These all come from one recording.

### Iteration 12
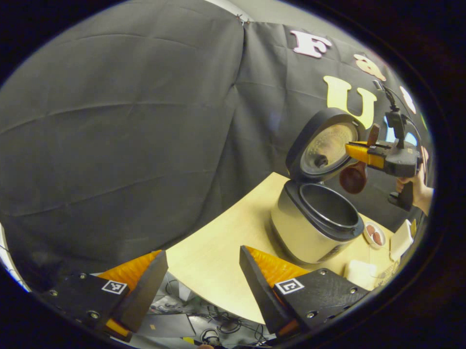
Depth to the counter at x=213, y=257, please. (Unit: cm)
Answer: 32.2
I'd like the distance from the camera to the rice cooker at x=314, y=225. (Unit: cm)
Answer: 28.6
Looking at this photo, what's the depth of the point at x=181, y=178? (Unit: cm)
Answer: 79.5
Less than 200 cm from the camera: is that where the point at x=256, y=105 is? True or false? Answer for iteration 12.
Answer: True.
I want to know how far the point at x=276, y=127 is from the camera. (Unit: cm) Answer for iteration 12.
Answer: 86.3

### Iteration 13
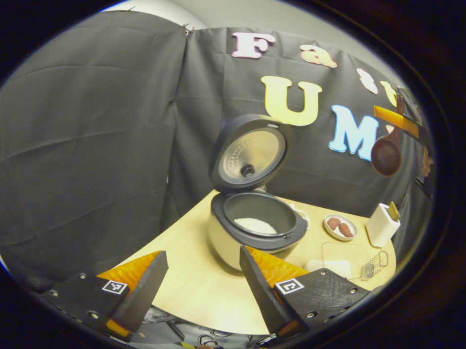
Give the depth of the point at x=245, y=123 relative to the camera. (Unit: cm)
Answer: 32.3
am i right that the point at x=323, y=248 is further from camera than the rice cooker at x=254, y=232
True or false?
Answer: True.
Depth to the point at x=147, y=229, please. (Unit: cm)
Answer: 83.6
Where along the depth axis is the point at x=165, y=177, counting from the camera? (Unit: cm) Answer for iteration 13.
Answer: 92.6
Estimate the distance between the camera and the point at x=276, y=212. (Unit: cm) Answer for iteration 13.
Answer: 48.1
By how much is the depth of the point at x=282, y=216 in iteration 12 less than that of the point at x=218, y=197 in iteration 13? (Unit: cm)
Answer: 6.3
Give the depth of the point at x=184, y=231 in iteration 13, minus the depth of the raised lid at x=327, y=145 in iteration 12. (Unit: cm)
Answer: 11.5
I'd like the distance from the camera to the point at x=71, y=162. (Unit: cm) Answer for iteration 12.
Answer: 33.0
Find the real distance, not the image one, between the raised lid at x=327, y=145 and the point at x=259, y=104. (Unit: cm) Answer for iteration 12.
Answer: 62.7
